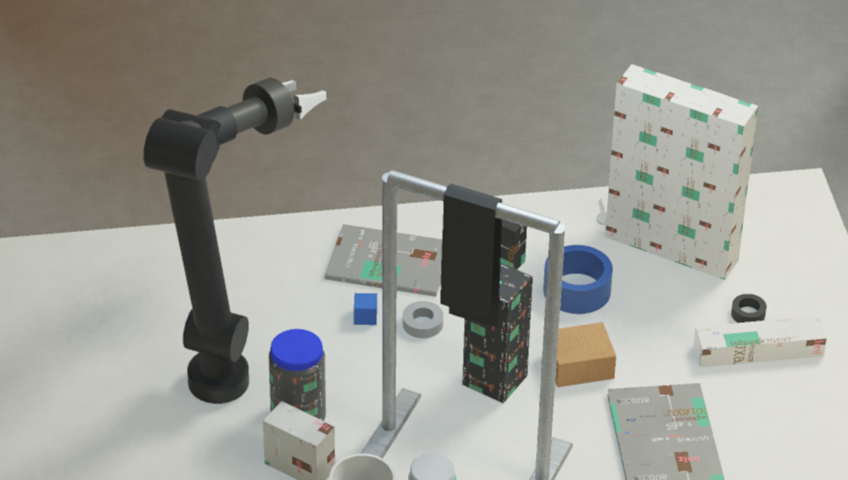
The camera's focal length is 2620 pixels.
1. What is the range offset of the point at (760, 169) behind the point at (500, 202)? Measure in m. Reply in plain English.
About 1.75 meters.
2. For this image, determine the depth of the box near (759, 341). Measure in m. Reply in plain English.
3.82 meters.
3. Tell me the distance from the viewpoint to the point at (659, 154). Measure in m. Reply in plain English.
Roughly 3.88 meters from the viewpoint.
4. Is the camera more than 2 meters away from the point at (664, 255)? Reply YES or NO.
YES
